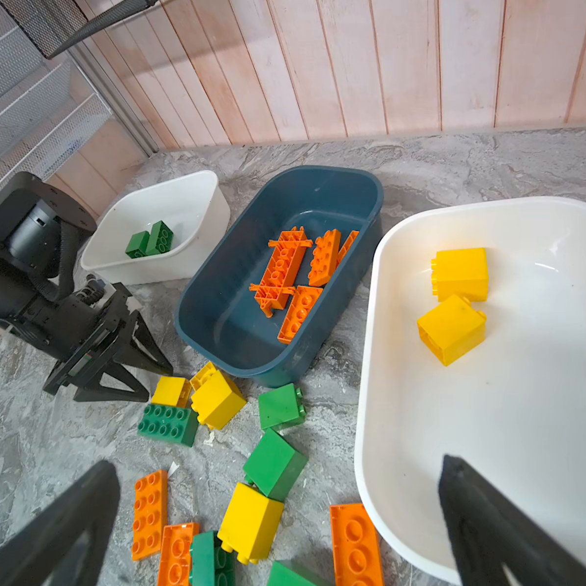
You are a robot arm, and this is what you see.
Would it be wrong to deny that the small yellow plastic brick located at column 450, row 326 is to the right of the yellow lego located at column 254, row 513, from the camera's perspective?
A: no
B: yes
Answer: B
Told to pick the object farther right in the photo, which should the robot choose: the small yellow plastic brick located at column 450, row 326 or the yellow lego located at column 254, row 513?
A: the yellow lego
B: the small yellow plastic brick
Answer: B
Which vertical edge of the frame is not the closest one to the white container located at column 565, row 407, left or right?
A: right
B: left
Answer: B
